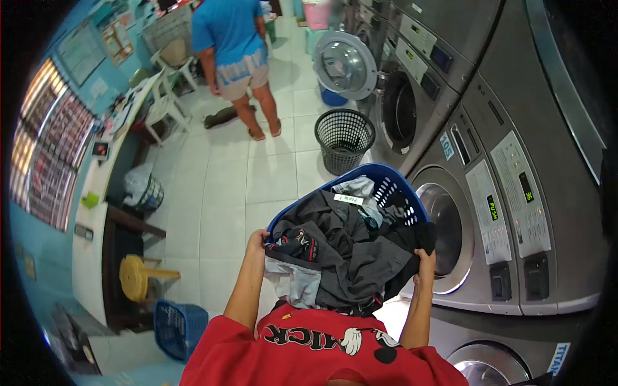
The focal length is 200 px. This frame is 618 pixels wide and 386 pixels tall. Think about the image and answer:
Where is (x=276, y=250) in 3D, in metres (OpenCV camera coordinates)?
(-0.082, 0.126, 0.430)

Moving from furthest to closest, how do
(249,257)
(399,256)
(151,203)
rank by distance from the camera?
1. (151,203)
2. (249,257)
3. (399,256)

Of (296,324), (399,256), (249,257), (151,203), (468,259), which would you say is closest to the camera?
(296,324)

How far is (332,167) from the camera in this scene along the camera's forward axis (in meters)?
1.368

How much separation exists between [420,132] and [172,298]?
202.9 centimetres

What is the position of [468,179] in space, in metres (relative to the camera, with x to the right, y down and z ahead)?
(0.469, -0.045, 0.459)

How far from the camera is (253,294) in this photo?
14.91 inches

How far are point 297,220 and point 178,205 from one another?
4.896 ft

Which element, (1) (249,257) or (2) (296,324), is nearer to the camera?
(2) (296,324)

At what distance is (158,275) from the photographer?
4.081ft

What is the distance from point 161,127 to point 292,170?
6.121 ft

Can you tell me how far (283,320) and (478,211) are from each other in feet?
1.848

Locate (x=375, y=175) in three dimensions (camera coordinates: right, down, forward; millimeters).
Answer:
(194, -58, 594)

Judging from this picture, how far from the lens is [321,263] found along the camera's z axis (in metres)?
0.429

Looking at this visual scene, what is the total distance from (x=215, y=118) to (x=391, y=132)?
1.647m

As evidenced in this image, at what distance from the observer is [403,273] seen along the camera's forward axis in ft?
1.402

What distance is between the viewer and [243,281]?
0.390 m

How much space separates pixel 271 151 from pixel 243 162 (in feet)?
0.826

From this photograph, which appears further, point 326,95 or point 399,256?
point 326,95

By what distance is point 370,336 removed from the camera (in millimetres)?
258

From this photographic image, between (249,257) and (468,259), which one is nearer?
(249,257)

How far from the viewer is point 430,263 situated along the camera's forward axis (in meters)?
0.397

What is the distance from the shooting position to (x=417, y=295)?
14.80 inches
